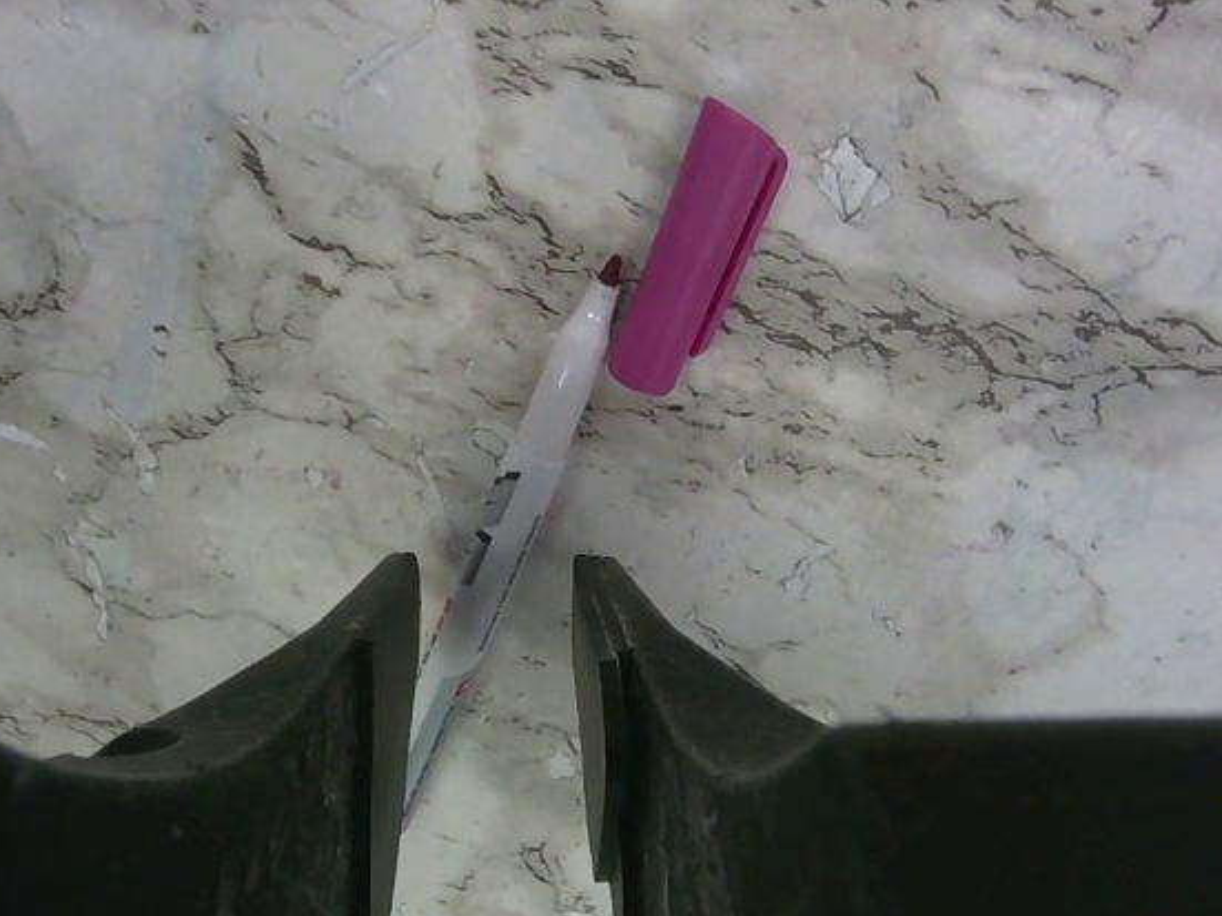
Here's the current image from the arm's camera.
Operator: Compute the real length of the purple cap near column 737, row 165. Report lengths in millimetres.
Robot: 40 millimetres end to end.
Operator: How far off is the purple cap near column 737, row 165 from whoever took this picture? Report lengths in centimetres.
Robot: Close to 11.7 centimetres.
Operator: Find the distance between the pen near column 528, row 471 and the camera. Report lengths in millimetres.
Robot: 147 millimetres or so.
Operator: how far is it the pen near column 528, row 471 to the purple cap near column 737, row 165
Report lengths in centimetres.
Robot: It comes to 5.8 centimetres.
